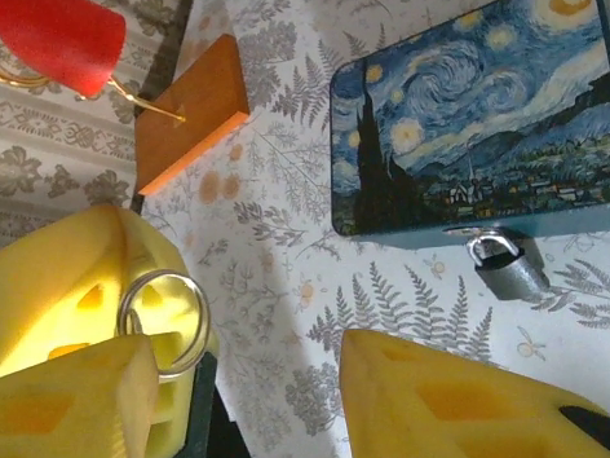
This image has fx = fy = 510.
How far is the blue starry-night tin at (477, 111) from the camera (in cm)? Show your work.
Physical size: about 14.5 cm
Opposite edges: (456, 17), (510, 252)
Size in the image = sqrt((510 - 456)^2 + (252 - 17)^2) = 241 px
Depth = focal length * physical size / size in the image = 510 * 14.5 / 241 = 30.7 cm
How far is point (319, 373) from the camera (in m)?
0.414
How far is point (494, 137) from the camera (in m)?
0.274
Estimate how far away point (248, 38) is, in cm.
60.6
